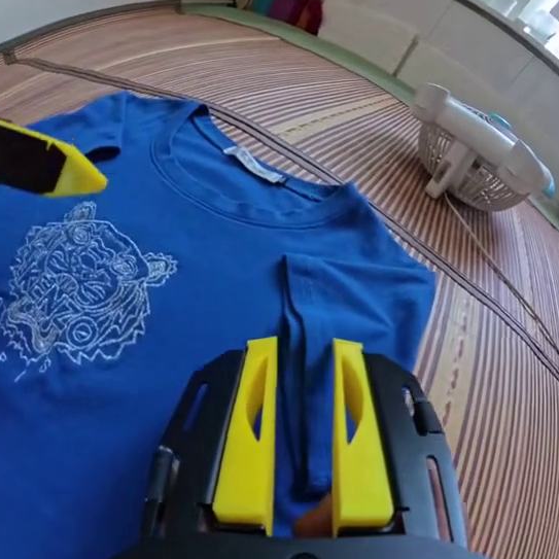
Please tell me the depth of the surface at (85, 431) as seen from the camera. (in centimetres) about 18.9 centimetres
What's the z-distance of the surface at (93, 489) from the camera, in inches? about 6.4 inches
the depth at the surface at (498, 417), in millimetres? about 289 millimetres
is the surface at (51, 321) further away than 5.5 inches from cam yes
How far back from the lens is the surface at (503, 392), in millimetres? about 315 millimetres
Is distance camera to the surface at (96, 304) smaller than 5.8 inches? no
